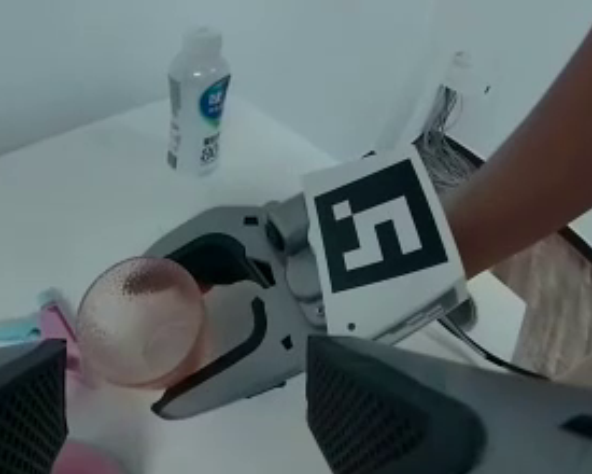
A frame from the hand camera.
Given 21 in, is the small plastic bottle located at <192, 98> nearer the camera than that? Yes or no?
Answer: yes
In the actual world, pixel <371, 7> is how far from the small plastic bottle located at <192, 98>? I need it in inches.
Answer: Straight-line distance, pixel <371, 7> to the small plastic bottle located at <192, 98>: 34.6 in.
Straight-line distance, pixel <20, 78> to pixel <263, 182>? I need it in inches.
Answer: From pixel <20, 78> to pixel <263, 182> it is 14.5 in.
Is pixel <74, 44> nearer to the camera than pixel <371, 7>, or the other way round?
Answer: Of pixel <371, 7> and pixel <74, 44>, nearest the camera position is pixel <74, 44>.
